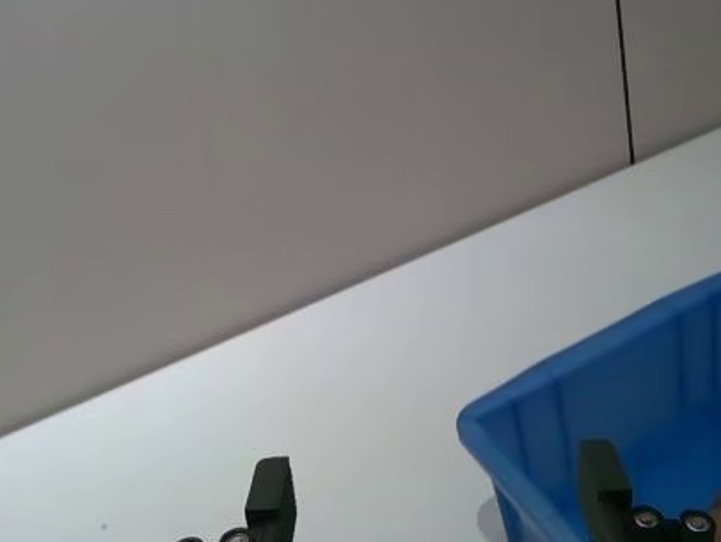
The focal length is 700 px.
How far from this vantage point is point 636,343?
32.7cm

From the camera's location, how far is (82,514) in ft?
1.363

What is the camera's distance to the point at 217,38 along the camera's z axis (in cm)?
45.9

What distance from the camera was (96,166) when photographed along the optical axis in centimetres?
46.2

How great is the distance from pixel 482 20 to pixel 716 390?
0.317 m

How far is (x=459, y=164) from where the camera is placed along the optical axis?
56.6 centimetres

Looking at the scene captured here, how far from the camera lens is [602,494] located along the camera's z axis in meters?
0.165

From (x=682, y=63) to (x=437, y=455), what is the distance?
441 millimetres

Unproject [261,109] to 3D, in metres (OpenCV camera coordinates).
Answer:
(-0.068, -0.113, 0.489)

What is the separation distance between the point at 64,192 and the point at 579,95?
41.1 cm

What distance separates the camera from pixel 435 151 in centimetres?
55.4

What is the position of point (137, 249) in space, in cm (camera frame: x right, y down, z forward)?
(-15.4, -1.5, 49.4)

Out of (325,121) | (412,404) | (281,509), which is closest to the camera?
(281,509)

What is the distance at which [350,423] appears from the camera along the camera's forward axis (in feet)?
1.402

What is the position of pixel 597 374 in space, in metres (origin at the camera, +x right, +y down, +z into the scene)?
(0.111, 0.048, 0.324)

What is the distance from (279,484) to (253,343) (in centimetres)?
35.0

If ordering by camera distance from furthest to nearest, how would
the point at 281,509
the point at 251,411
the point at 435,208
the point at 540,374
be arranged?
the point at 435,208 > the point at 251,411 > the point at 540,374 > the point at 281,509

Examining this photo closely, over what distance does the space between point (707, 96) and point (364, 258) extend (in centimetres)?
36.5

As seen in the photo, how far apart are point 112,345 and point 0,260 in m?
0.096

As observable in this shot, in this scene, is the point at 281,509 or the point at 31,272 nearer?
the point at 281,509

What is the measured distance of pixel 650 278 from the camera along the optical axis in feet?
1.554

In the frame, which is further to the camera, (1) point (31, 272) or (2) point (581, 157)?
(2) point (581, 157)
